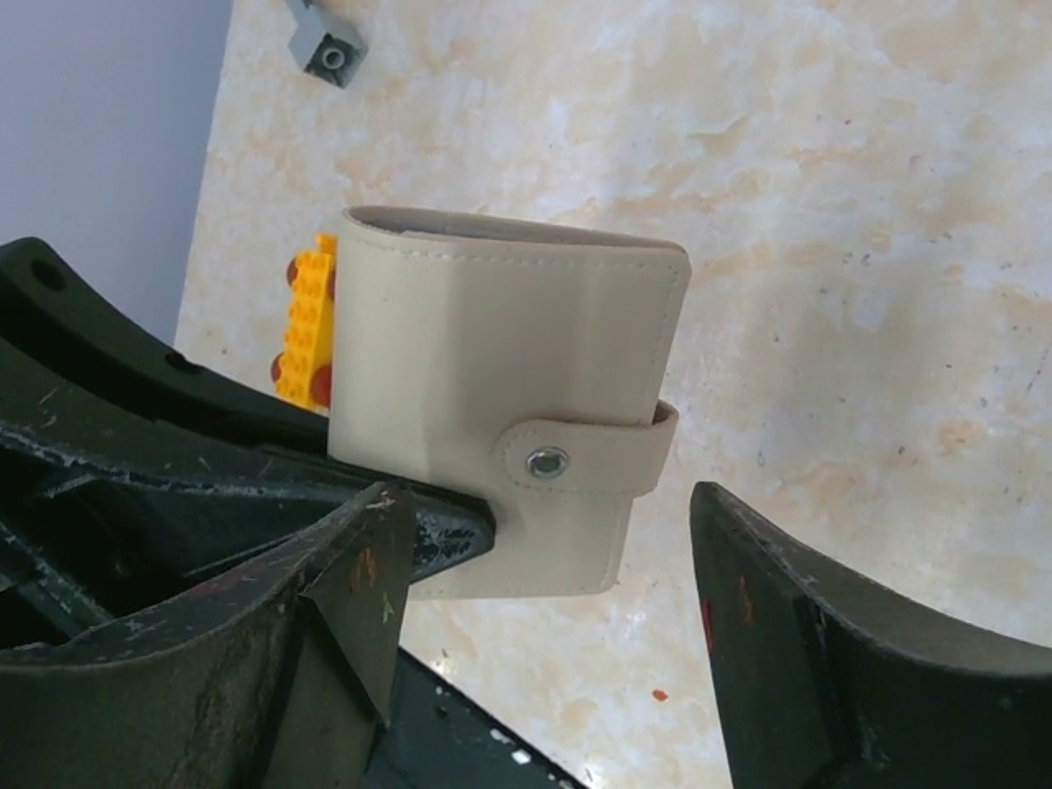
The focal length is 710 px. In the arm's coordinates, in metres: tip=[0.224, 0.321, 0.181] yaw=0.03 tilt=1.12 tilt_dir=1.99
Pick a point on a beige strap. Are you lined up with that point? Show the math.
Beige strap: at (610, 456)
Going straight down, the gripper lands at: (621, 495)
Error right in the image ≈ 0.001 m
Error up in the image ≈ 0.009 m
Image right, in the arm's axes = (cos(yaw), sin(yaw)) = (cos(0.03), sin(0.03)) = (1.000, 0.030)
Image up, in the arm's axes = (-sin(yaw), cos(yaw)) = (-0.030, 1.000)
Move = error right × image right + error up × image up = 0.001 × (1.000, 0.030) + 0.009 × (-0.030, 1.000) = (0.001, 0.009) m
Target = tip + move = (0.224, 0.321) + (0.001, 0.009) = (0.225, 0.330) m
Distance to move = √(0.001² + 0.009²) = 0.009 m
Lined up (within 0.02 m)? 0.009 < 0.02, so yes
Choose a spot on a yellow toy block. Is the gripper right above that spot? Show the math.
Yellow toy block: at (306, 354)
Going straight down, the gripper lands at: (621, 495)
Error right in the image ≈ -0.294 m
Error up in the image ≈ 0.081 m
Image right, in the arm's axes = (cos(yaw), sin(yaw)) = (cos(0.03), sin(0.03)) = (1.000, 0.030)
Image up, in the arm's axes = (-sin(yaw), cos(yaw)) = (-0.030, 1.000)
Move = error right × image right + error up × image up = -0.294 × (1.000, 0.030) + 0.081 × (-0.030, 1.000) = (-0.296, 0.072) m
Target = tip + move = (0.224, 0.321) + (-0.296, 0.072) = (-0.072, 0.393) m
Distance to move = √((-0.296)² + 0.072²) = 0.305 m
Lined up (within 0.02 m)? 0.305 ≥ 0.02, so no
